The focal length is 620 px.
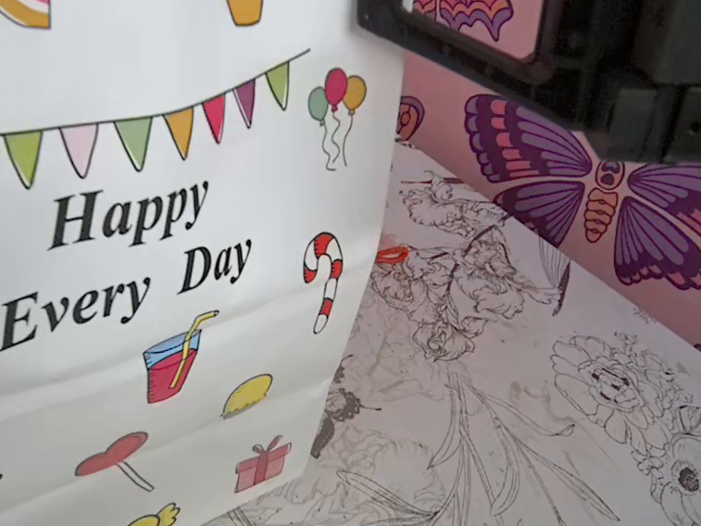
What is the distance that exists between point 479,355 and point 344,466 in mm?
167

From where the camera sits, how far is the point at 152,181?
18.4cm

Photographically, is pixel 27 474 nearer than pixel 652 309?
Yes

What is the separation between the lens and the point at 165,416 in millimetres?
245

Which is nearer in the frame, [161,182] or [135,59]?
[135,59]

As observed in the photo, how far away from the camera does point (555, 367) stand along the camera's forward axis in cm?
52.0

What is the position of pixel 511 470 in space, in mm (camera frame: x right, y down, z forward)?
(104, 130, 421)

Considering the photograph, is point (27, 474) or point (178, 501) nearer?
point (27, 474)

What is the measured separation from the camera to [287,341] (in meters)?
0.276

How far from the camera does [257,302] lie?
24.7 cm

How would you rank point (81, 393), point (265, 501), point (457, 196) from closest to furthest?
1. point (81, 393)
2. point (265, 501)
3. point (457, 196)

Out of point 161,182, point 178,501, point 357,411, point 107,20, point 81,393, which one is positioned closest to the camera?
point 107,20

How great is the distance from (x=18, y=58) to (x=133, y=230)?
5.9 cm

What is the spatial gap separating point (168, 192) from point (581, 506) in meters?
0.352

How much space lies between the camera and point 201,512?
30.6 cm

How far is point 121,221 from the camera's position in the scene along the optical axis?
184mm

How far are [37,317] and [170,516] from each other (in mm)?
149

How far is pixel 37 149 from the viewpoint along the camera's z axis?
0.156m

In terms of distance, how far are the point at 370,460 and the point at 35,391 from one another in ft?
0.780

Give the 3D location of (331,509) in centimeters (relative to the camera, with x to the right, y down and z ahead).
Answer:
(-1.3, 13.3, 35.1)

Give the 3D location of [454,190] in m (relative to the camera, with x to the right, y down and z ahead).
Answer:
(0.105, -0.071, 0.691)

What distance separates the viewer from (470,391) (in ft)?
1.524

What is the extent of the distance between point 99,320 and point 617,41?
0.175 metres
